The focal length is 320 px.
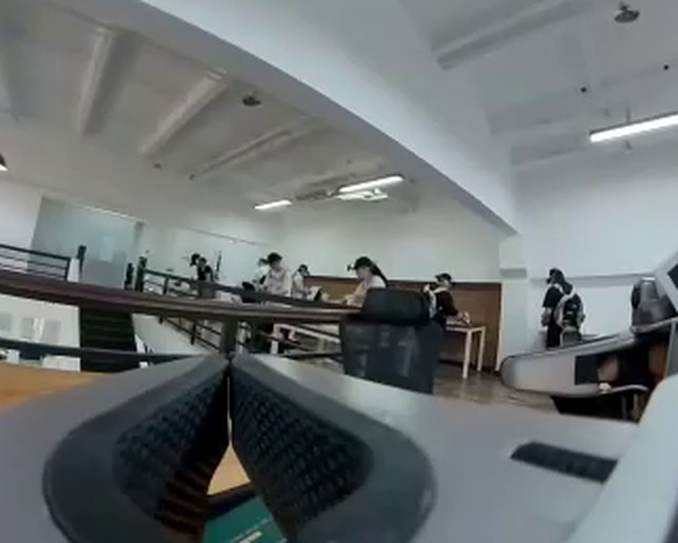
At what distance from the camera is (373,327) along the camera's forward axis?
5.271 ft

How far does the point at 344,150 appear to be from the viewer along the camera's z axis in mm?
5152

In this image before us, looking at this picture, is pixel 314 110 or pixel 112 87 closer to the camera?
pixel 314 110

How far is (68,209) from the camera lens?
421.1 cm

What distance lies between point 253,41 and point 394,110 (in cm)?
126.8

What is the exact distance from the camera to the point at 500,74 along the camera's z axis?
3.315 m

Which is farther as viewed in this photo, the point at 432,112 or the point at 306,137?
the point at 306,137

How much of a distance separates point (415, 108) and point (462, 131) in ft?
3.600

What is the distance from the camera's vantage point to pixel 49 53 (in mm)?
2307

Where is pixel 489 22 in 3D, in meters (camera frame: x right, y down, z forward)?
(1.689, -2.309, 2.634)

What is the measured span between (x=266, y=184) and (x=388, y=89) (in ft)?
15.878

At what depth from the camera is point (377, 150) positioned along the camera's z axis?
2.308 meters

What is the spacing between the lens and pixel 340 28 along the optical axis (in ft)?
5.915

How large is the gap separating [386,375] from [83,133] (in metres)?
6.419

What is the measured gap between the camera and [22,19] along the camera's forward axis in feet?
5.387

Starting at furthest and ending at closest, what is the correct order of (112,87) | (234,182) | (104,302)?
(234,182) → (112,87) → (104,302)

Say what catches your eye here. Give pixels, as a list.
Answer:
- packet (251, 537)

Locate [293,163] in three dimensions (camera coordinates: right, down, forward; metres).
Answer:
(-0.787, -2.034, 5.761)
